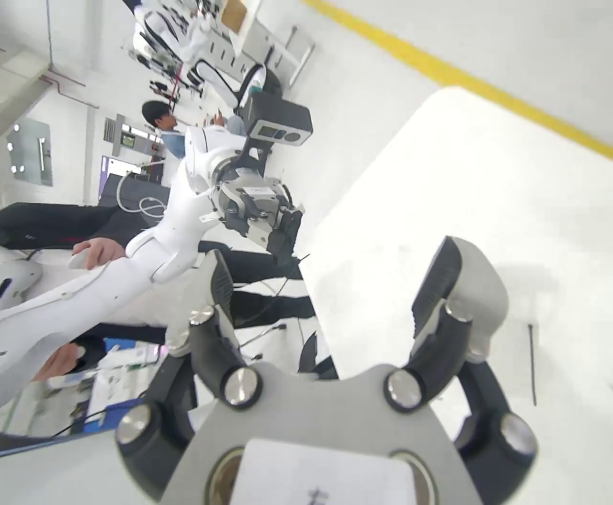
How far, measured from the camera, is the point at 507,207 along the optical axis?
0.333 metres

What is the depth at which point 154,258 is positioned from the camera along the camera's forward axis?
16.10 inches

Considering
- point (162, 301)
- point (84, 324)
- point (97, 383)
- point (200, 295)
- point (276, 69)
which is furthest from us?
point (97, 383)

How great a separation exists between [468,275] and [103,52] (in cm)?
670.9

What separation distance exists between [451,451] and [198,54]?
3058mm

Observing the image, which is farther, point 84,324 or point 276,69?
point 276,69

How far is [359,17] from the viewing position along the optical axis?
1729 mm

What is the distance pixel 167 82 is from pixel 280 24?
10.626ft

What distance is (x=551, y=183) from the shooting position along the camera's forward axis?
0.302m

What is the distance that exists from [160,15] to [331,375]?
299.4cm

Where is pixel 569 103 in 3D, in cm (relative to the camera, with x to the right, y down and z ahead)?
(91.2, -49.7, 79.2)

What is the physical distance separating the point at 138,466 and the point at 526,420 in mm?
429

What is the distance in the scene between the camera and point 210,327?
77 mm

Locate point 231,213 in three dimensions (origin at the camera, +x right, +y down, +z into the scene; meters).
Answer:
(-0.097, -0.023, 0.219)

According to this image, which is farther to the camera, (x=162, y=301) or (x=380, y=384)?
(x=162, y=301)

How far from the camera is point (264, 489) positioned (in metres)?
0.042

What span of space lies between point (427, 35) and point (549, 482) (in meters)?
1.834

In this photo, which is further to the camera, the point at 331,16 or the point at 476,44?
the point at 331,16

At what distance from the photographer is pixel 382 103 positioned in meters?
1.434

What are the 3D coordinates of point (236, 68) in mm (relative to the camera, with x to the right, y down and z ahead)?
(-1083, -2055, 2618)

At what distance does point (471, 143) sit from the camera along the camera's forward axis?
0.387m

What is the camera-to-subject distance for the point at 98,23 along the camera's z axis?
12.346ft

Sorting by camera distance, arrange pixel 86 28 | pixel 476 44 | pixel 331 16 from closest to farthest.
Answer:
pixel 476 44
pixel 331 16
pixel 86 28
